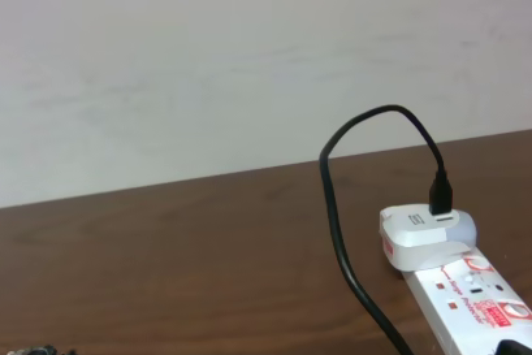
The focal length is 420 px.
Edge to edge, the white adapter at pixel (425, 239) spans 0.073 metres.
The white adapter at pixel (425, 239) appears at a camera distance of 0.330 metres.
